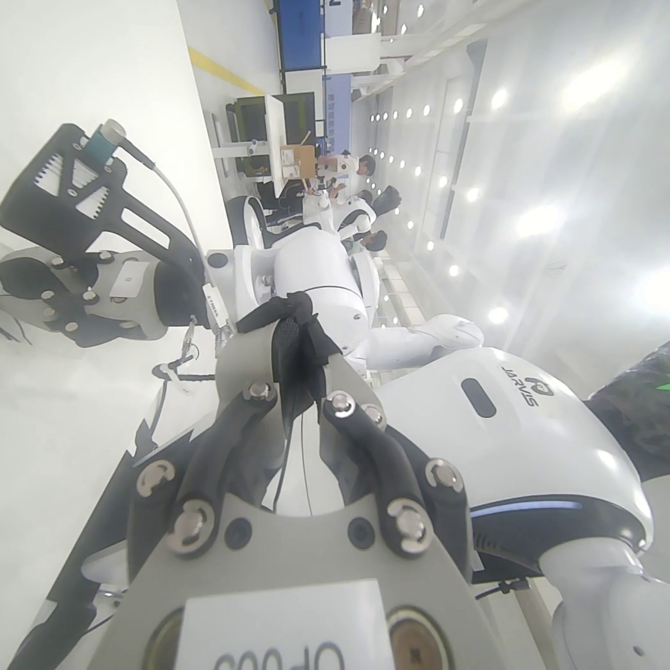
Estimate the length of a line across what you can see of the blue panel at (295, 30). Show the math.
True size ≈ 61.9 cm
Edges: (281, 32), (321, 29)
Apparent size = √((321 − 281)² + (32 − 29)²) = 40 px
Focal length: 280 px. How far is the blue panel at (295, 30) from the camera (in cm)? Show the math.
Depth = focal length × true size ÷ apparent size = 280 × 61.9 ÷ 40 = 433.3 cm
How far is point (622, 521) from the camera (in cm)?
31.9
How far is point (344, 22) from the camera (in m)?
4.68
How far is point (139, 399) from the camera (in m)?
0.40
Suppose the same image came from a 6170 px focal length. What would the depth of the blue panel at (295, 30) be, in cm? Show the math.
Depth = focal length × true size ÷ apparent size = 6170 × 61.9 ÷ 40 = 9548.1 cm
